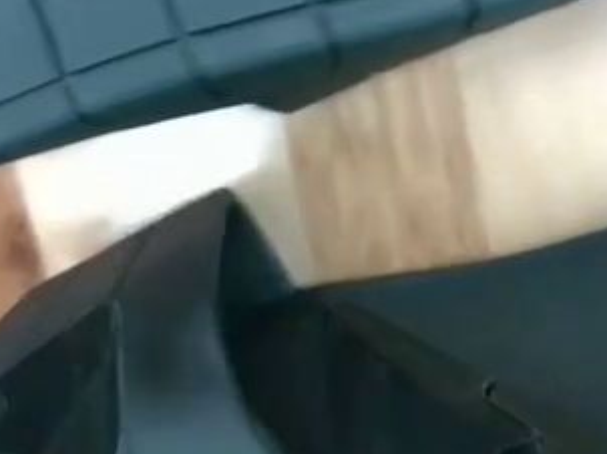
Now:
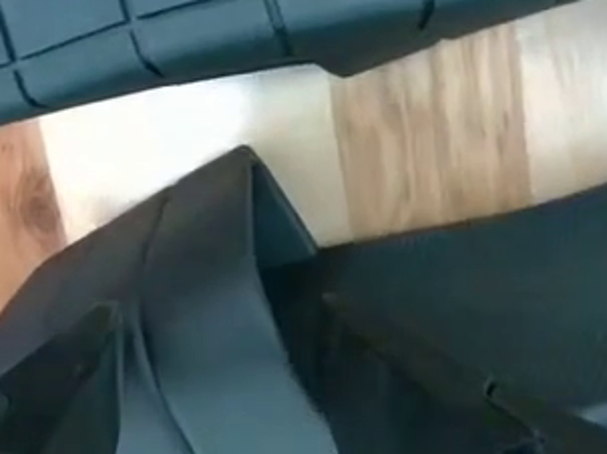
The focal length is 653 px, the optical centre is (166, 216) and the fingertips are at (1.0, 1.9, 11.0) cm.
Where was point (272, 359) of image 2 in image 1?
[232, 394]
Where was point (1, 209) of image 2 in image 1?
out of view
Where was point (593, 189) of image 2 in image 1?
[552, 246]
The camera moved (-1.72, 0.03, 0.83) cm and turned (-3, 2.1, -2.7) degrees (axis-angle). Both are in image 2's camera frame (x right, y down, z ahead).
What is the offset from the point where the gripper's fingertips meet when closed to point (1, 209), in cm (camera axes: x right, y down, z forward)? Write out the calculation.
In image 1: out of view, so can't triangulate
Depth by eye ≈ 21.9 cm
Right of the camera = (x − centre x) × depth / focal length = (1 − 166) × 21.9 / 653 = -5.5 cm
Down from the camera = (y − centre y) × depth / focal length = (209 − 216) × 21.9 / 653 = -0.2 cm
From the fingertips = (right, down, depth) − fingertips = (-5.5, -0.2, 21.9) − (1.0, 1.9, 11.0) = (-6.5, -2.1, 10.9) cm
If I closed now, would that point be between the fingertips? no
